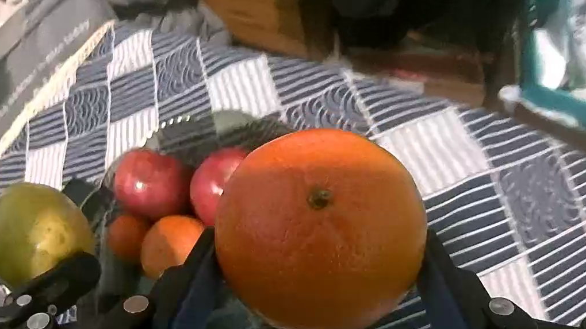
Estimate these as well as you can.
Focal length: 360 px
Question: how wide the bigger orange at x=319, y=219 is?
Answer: Approximately 5.8 cm

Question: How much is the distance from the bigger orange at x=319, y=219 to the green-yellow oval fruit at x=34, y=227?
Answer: Approximately 13.0 cm

